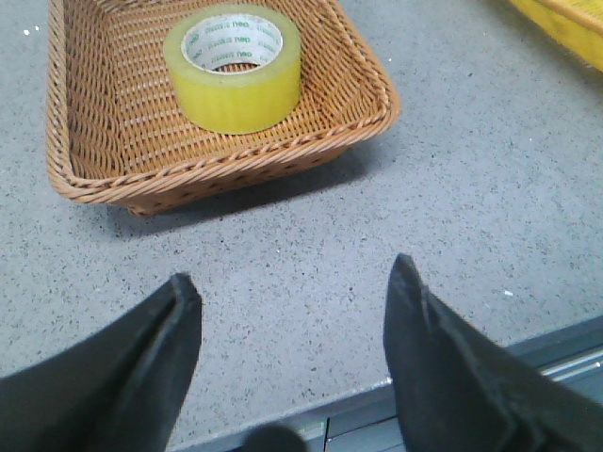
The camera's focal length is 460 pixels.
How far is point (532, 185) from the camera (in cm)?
36.5
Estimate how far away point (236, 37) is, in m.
0.413
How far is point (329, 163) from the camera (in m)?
0.384
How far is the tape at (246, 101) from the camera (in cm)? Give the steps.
True size ≈ 10.1 cm
Edges: (170, 69), (300, 69)
Size in pixels = 300 - 170 = 130 px
Depth = focal length · true size / size in pixels = 460 · 10.1 / 130 = 35.7 cm
